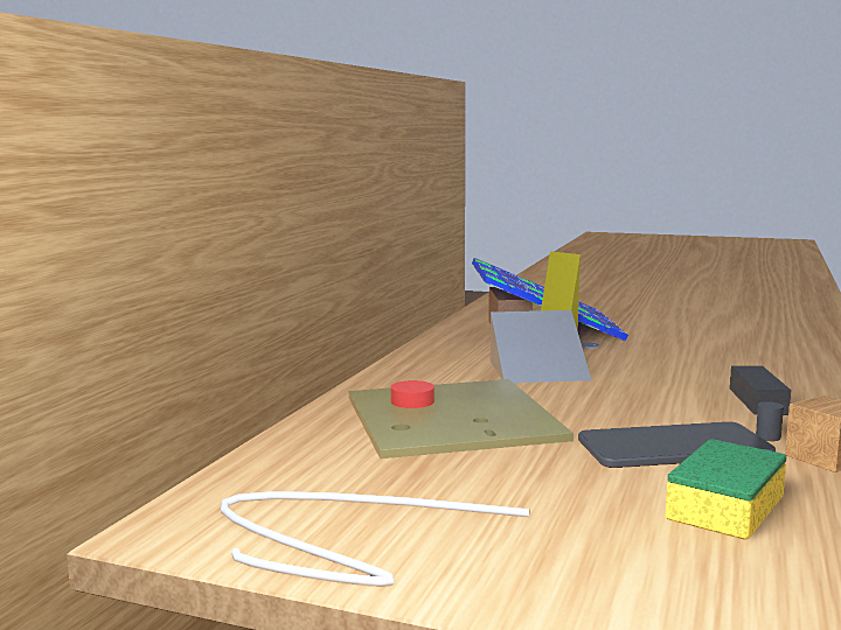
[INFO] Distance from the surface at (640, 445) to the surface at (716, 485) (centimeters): 15.6
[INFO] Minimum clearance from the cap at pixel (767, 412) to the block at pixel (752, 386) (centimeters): 5.4
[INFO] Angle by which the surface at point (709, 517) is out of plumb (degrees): 0
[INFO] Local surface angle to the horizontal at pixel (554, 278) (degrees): 76
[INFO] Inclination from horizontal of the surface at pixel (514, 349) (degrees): 33
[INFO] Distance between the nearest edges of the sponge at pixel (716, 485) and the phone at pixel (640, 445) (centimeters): 3.5
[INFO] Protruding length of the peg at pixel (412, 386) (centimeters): 1.6
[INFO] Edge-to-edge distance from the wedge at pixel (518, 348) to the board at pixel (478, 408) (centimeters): 1.1
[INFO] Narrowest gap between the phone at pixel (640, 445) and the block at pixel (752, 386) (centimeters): 5.5
